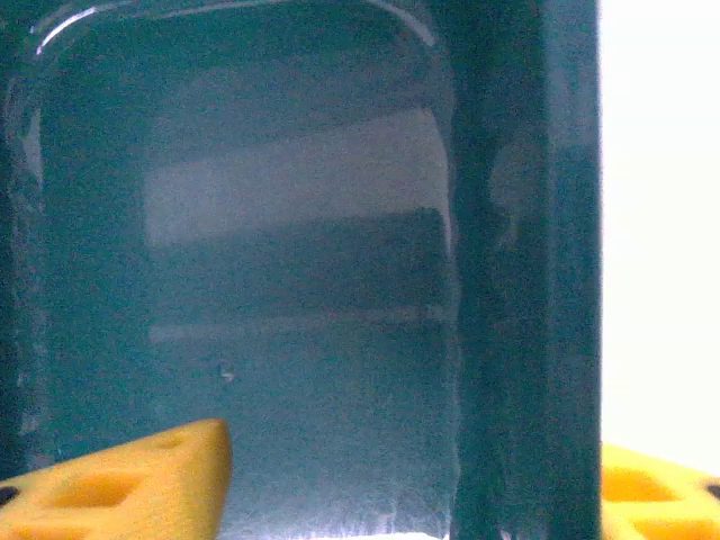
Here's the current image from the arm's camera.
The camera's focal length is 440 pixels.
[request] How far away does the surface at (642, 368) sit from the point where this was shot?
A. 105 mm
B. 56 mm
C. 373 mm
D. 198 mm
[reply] A. 105 mm
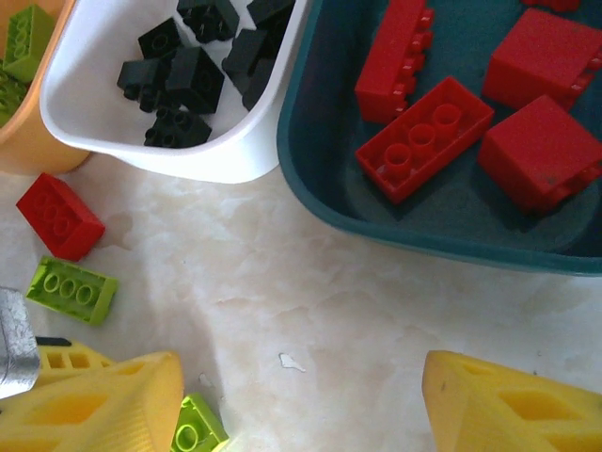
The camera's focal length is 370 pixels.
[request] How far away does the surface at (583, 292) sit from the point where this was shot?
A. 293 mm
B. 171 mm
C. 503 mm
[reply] B. 171 mm
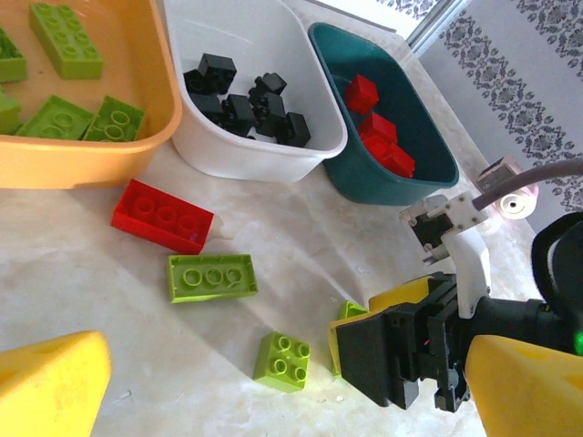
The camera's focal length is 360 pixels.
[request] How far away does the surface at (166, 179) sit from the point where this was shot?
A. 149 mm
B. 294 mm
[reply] B. 294 mm
